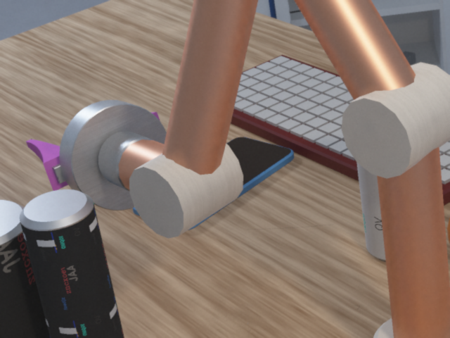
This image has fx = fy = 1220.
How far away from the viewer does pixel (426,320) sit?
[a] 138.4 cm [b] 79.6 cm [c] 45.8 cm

[b]

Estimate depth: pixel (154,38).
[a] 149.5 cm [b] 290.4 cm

[a]

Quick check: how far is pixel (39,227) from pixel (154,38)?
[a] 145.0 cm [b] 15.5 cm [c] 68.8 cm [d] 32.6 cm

[c]

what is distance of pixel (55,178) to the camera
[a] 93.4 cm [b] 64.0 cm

[a]

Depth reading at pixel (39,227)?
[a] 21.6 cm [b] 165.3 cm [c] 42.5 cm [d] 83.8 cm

[d]

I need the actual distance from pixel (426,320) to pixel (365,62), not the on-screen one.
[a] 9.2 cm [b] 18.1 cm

[b]

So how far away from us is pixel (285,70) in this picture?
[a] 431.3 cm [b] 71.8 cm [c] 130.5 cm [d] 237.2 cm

[c]

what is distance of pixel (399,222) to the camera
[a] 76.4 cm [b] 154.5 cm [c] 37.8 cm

[a]

